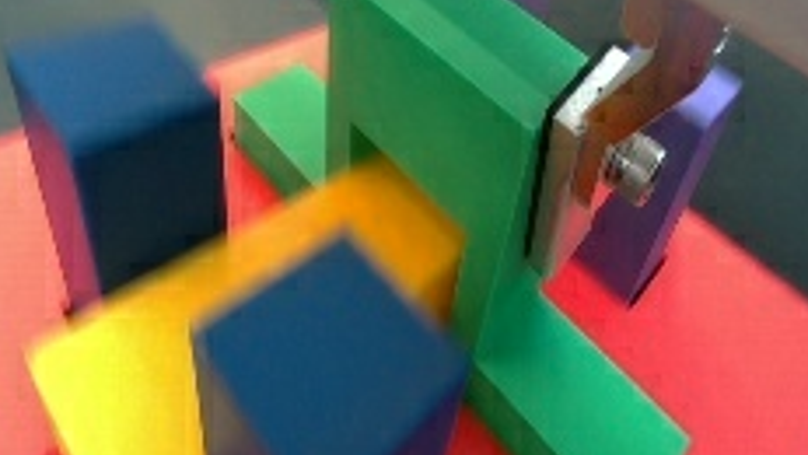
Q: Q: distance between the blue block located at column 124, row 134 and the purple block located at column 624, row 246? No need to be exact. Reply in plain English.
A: Around 144mm, point to point.
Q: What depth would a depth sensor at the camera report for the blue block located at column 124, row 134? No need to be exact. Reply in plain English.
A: 102mm.
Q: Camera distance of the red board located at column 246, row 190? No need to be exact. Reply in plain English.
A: Maybe 178mm.
